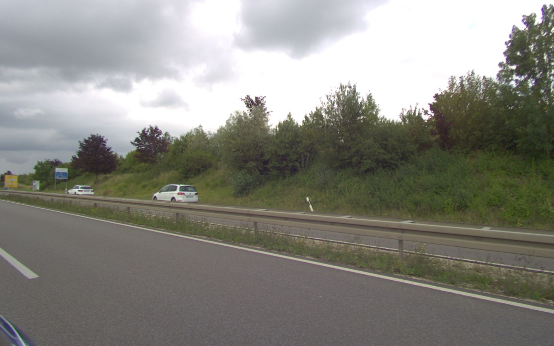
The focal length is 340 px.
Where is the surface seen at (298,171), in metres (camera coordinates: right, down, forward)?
(2.01, -0.16, 30.62)

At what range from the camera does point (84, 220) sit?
13.4 m

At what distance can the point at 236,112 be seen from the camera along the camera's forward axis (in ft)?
111

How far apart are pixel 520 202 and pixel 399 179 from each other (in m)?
7.19

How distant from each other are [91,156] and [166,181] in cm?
3059

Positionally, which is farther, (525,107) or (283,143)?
(283,143)

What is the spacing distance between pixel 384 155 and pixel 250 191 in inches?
473

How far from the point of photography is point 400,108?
119 ft

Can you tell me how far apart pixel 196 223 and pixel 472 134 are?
19497mm

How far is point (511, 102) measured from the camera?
18.1 meters

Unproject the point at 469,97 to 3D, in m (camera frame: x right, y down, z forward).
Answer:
(13.14, -5.01, 22.51)

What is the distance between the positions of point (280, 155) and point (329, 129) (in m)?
4.65

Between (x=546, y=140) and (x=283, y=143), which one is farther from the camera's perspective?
(x=283, y=143)

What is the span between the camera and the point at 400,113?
1430 inches

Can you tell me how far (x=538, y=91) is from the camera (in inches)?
667

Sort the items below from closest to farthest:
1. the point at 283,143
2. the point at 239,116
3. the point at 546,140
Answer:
1. the point at 546,140
2. the point at 283,143
3. the point at 239,116

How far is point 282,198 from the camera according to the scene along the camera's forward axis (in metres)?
27.3

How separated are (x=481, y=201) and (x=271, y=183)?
17.9 m

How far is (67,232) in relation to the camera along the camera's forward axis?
10244 millimetres

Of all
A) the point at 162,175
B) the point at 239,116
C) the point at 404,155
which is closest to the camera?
the point at 404,155

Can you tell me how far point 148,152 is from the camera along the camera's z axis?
160 ft

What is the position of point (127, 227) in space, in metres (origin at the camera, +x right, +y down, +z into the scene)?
(-4.88, 1.74, 11.23)

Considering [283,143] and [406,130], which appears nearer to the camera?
[406,130]
